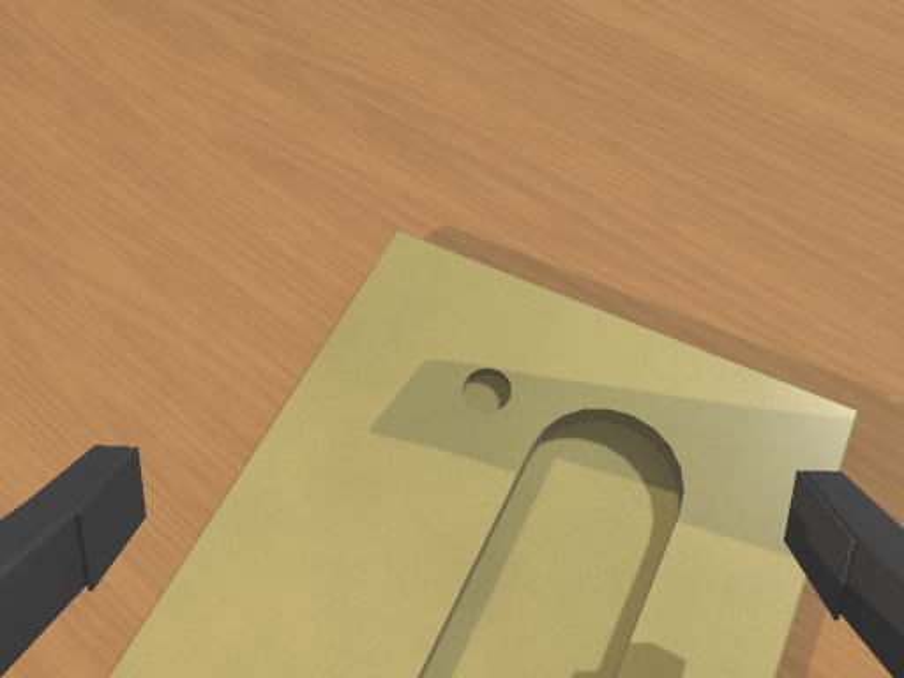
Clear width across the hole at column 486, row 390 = 1.1 cm
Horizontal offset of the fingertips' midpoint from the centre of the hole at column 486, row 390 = 3.5 cm
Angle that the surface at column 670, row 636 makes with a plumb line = 90°
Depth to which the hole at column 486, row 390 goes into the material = 0.4 cm
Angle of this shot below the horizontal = 62°
